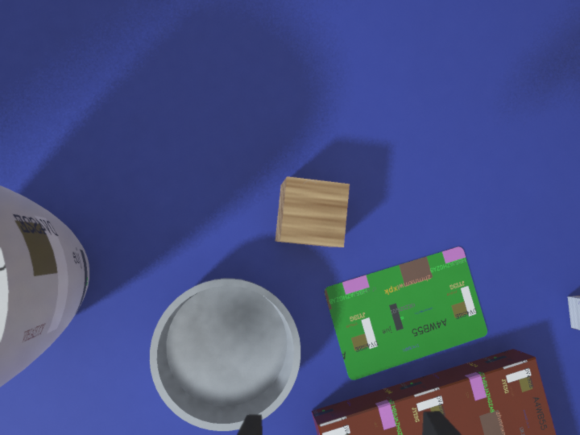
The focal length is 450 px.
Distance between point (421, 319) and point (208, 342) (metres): 0.121 m
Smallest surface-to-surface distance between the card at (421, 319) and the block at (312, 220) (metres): 0.021 m
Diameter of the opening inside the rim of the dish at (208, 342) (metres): 0.066 m
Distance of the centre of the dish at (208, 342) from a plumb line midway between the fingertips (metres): 0.031 m
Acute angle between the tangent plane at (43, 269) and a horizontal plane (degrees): 88°
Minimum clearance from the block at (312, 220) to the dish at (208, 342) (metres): 0.025 m
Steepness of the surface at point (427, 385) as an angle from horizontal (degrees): 90°
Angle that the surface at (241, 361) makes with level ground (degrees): 0°
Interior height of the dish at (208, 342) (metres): 0.020 m
